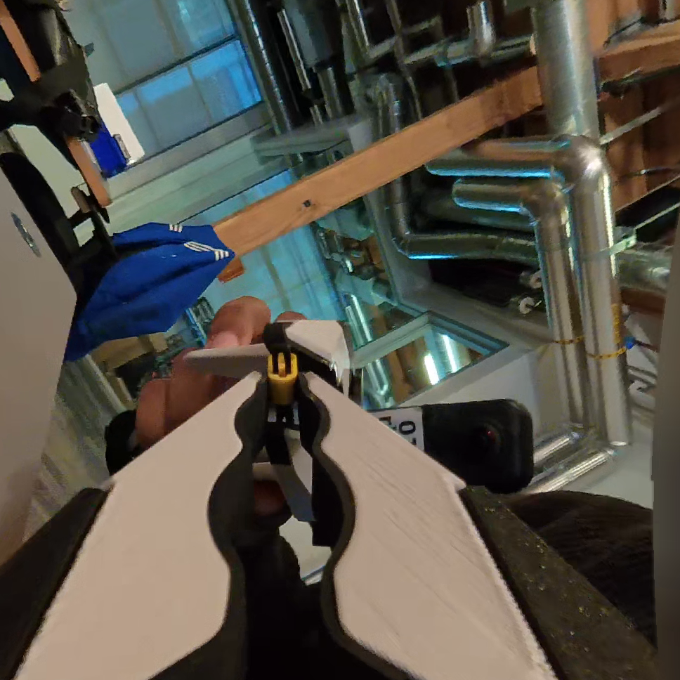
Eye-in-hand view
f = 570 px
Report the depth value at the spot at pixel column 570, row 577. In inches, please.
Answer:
3.1 inches.
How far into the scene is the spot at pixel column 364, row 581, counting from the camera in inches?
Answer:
2.9 inches.
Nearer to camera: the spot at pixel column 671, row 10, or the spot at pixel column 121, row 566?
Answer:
The spot at pixel column 121, row 566.
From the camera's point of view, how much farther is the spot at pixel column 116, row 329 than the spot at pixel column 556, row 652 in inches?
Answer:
79.2 inches.
